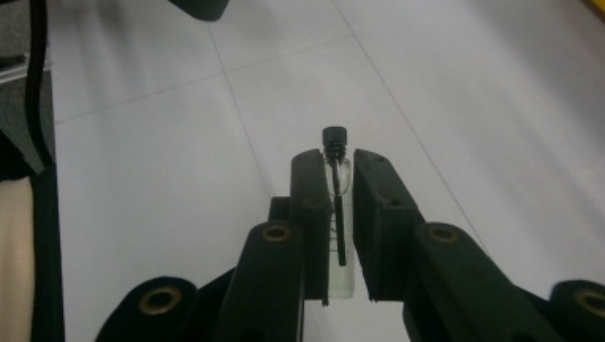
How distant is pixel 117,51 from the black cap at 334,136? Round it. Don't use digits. Eight inches
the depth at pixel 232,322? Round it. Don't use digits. Two inches
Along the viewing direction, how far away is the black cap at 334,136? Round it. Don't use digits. Four inches
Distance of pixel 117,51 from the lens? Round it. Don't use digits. Nine inches
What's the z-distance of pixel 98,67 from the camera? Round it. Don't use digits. Nine inches
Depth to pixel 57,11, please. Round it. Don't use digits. Ten inches
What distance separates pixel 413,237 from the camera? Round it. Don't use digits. Three inches
